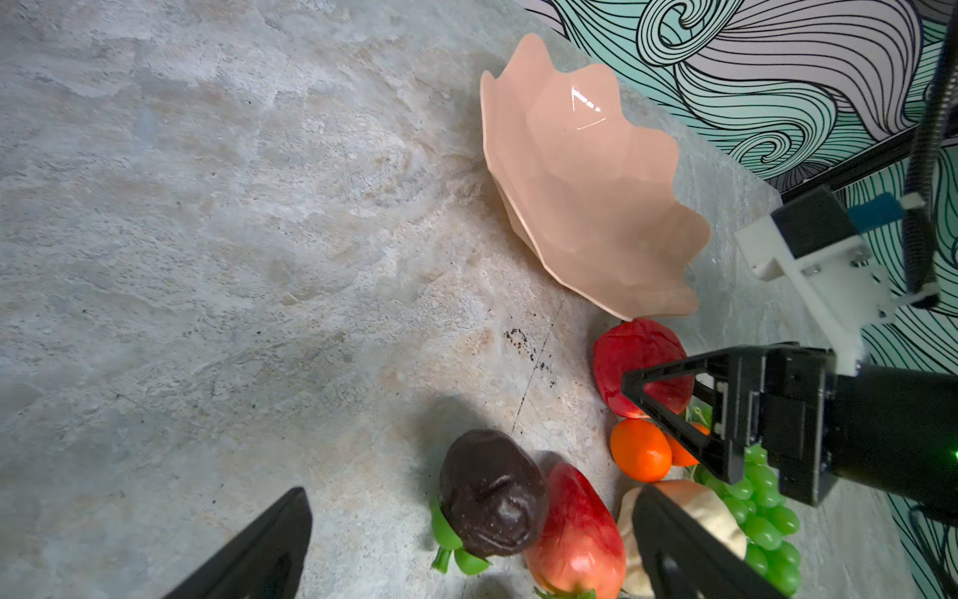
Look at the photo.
In this picture, the apple near <637, 357> is positioned, with respect to the dark fruit near <493, 498>, to the right.
the apple near <637, 357> is the destination; in depth from the camera, the dark fruit near <493, 498> goes farther
In this shot, the vertical image direction of the dark fruit near <493, 498> with respect to the apple near <637, 357> is down.
